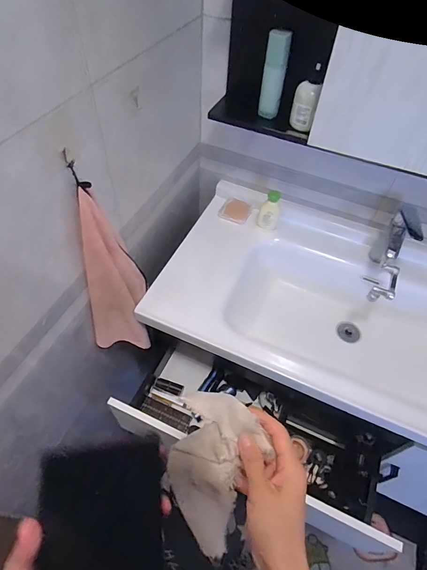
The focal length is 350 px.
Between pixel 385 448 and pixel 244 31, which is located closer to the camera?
pixel 244 31

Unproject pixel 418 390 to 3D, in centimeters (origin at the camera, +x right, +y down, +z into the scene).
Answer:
(53.3, 27.3, 91.0)

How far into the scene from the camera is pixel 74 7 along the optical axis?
0.478 metres

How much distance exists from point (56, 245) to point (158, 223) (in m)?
0.396

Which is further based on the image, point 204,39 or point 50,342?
point 204,39

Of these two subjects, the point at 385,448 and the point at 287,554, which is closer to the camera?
the point at 287,554

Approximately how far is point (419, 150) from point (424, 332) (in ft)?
1.630

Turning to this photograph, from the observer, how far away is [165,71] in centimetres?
75.2

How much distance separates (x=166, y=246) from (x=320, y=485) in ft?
2.429

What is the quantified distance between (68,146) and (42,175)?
6.2 cm

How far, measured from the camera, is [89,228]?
639mm

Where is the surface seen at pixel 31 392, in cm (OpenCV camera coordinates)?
(-36.1, 21.2, 69.4)

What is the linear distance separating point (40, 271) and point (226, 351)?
53.8cm

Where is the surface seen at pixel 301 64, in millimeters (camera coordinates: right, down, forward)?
(181, -453, 721)

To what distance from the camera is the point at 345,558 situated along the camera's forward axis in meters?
1.226

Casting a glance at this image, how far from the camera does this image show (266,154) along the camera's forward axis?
38.04 inches

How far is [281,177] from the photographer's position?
978 millimetres

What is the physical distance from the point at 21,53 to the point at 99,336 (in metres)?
0.582

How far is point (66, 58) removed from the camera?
0.498 meters

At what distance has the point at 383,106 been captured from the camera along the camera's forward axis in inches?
25.04

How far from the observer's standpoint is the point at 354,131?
0.684 metres

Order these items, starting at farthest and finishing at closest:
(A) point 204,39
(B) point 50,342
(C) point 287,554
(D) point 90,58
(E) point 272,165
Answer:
(E) point 272,165
(A) point 204,39
(B) point 50,342
(D) point 90,58
(C) point 287,554

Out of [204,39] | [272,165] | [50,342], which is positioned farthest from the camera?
[272,165]
